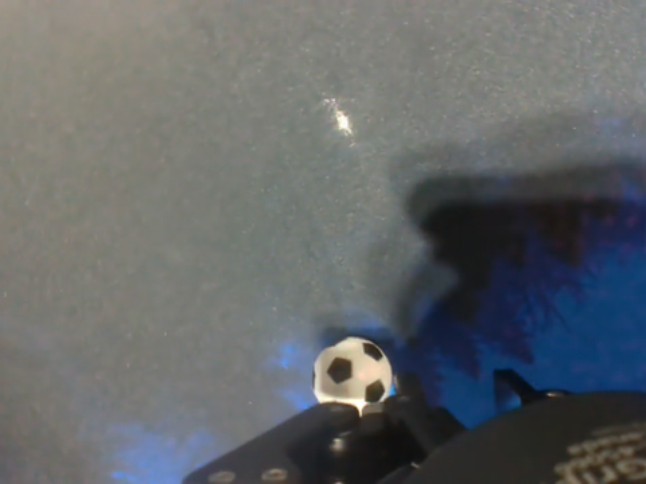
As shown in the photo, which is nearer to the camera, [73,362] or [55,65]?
[55,65]

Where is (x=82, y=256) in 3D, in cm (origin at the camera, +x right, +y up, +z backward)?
(-11.1, -0.7, -28.9)

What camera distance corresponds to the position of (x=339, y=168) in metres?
0.274

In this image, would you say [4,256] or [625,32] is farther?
[4,256]

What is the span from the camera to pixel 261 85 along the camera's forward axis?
271 millimetres

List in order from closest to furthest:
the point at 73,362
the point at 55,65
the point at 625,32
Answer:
the point at 625,32
the point at 55,65
the point at 73,362

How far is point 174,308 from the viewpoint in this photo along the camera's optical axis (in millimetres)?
290

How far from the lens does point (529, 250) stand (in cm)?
27.3

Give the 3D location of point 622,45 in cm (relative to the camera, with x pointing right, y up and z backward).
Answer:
(12.9, 8.5, -25.7)

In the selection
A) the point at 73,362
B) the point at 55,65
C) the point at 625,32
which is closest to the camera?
the point at 625,32

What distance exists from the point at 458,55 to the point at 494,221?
0.075 meters

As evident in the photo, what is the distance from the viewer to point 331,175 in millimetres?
275

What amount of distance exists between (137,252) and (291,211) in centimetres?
7.4

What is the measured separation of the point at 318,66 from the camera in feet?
0.880

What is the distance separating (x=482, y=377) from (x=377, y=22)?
0.552ft

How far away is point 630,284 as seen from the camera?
0.271 m

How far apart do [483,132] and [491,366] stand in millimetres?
108

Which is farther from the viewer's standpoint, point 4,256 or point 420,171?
point 4,256

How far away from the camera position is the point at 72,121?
0.918ft

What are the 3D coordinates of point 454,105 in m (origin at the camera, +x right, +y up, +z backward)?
(0.058, 0.060, -0.266)

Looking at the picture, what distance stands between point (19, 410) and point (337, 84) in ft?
0.715

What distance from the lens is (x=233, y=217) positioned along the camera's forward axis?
28.1cm

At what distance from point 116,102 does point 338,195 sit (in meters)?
0.107
